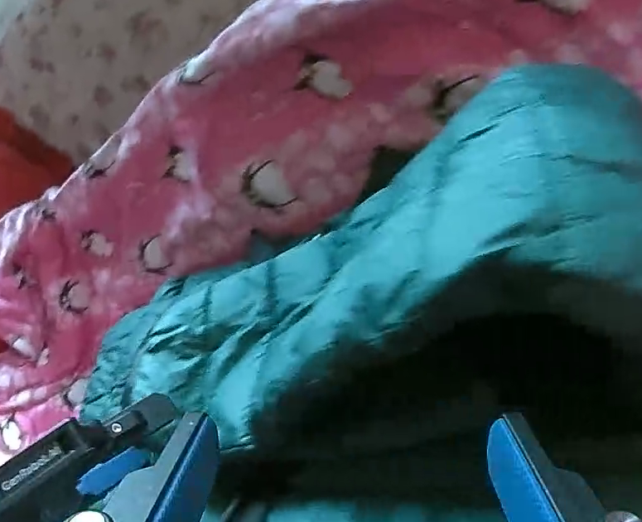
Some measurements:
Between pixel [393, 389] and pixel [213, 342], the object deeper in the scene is pixel [213, 342].
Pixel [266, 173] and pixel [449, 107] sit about seventeen centimetres from each other.
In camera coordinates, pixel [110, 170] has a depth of fifty-two centimetres.
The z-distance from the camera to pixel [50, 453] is nineteen centimetres.
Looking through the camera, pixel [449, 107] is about thirty-four centimetres away.
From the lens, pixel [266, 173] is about forty-four centimetres away.
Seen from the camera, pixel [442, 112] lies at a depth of thirty-four centimetres.
